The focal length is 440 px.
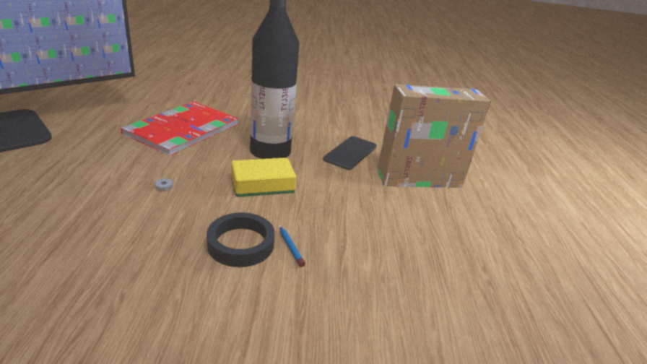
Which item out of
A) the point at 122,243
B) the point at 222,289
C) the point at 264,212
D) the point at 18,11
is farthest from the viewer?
the point at 18,11

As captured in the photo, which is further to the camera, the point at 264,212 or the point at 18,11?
the point at 18,11

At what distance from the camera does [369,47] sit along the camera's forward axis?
177.5 centimetres

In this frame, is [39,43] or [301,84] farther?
[301,84]

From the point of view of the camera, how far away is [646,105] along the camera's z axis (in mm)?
1508

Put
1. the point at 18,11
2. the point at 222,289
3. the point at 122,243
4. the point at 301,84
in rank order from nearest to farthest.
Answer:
1. the point at 222,289
2. the point at 122,243
3. the point at 18,11
4. the point at 301,84

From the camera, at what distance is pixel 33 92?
105.7 cm

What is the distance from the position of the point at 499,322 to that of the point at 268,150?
525 mm

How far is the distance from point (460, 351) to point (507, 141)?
0.716 metres

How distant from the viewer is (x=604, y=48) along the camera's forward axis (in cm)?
229.9

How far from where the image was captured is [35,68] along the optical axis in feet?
2.813

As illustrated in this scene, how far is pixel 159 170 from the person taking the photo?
821 mm

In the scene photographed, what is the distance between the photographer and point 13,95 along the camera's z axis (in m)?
1.027

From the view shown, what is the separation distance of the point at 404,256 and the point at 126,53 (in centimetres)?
74.3

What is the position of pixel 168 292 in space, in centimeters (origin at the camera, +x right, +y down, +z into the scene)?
(-20.4, 14.6, 57.3)

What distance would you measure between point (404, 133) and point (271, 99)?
0.259 meters

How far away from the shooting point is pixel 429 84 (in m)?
1.442

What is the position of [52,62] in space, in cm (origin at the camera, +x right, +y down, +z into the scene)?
(-54.3, -24.0, 87.2)

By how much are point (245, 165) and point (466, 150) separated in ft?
1.392

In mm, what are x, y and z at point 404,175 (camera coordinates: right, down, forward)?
(159, -13, 853)

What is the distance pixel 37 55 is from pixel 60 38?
55 mm

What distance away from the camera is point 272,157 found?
896 millimetres
